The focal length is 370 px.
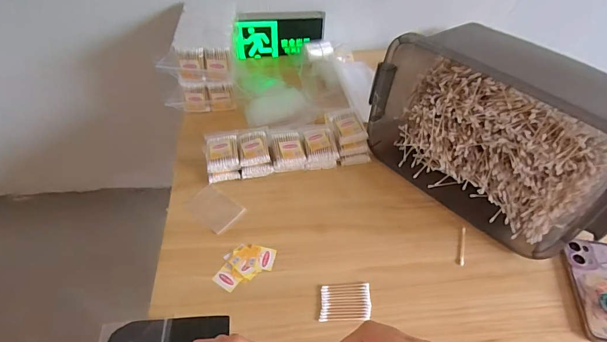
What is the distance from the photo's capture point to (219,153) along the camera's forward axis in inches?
27.02

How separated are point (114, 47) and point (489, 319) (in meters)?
1.858

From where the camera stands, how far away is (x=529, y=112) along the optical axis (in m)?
0.617

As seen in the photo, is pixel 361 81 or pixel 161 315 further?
pixel 361 81

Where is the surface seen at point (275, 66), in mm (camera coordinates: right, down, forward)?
(-76, -282, 1003)

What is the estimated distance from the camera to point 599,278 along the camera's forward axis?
22.32 inches

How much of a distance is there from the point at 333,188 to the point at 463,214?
0.752 ft

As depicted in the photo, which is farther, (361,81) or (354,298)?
(361,81)

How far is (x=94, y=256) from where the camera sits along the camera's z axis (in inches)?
52.00

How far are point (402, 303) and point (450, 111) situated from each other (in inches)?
13.45

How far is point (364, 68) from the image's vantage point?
915mm

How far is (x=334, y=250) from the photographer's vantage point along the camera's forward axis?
1.977 ft

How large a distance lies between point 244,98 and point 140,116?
1.211 m

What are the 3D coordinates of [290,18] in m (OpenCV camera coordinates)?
(-0.032, -0.380, 0.931)

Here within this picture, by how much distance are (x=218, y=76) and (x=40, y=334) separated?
105.0 cm

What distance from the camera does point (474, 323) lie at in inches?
20.64

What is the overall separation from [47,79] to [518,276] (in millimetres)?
1933

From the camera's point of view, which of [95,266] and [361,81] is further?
[95,266]

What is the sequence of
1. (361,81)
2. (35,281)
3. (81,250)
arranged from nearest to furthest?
(361,81)
(35,281)
(81,250)

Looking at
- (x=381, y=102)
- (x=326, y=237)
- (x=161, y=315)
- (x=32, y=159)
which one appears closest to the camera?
(x=161, y=315)

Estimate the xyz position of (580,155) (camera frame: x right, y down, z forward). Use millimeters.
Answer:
(425, -25, 580)

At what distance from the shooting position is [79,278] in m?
1.276

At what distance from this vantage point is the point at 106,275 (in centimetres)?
134.6
